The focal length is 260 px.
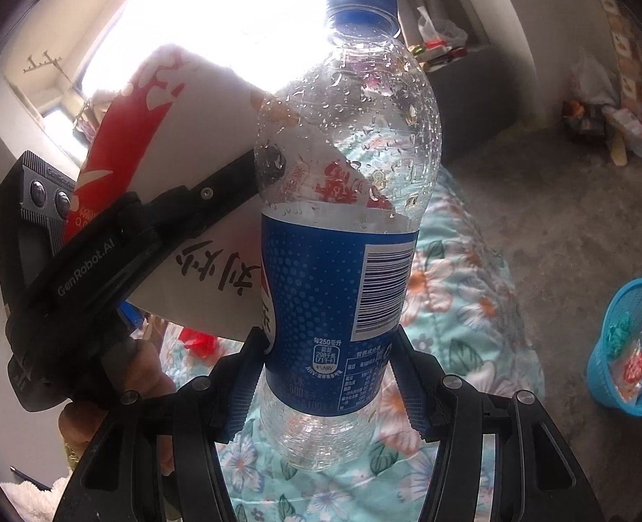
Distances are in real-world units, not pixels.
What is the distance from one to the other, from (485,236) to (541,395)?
0.707 metres

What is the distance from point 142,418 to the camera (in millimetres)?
54

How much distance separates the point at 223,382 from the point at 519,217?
3.108ft

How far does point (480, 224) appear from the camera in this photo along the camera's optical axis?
2.558 feet

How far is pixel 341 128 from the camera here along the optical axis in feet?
0.229

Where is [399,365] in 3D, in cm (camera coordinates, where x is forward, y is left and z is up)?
(9.3, -3.0, -4.0)

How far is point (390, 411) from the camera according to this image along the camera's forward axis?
0.660 feet

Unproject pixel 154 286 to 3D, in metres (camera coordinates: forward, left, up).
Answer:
(0.103, 0.076, -0.011)

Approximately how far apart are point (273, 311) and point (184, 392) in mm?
43

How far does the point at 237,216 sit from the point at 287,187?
0.130 ft

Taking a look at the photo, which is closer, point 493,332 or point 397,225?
point 397,225

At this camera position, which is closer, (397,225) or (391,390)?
(397,225)

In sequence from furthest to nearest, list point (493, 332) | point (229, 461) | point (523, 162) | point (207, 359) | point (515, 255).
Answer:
point (523, 162) > point (515, 255) > point (207, 359) > point (229, 461) > point (493, 332)

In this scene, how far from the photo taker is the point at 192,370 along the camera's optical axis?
0.414m

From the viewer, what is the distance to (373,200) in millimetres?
74

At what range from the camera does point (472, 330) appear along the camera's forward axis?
0.647 feet

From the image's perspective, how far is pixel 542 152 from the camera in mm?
729

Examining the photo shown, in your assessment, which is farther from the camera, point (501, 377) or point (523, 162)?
point (523, 162)

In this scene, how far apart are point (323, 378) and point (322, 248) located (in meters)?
0.048

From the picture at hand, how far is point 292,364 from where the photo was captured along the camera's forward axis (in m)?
0.092

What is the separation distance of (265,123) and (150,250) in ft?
0.177

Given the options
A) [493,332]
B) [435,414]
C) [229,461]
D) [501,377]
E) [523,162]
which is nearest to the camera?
[435,414]

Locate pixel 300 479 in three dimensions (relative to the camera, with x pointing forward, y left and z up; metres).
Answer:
(0.206, 0.024, -0.227)
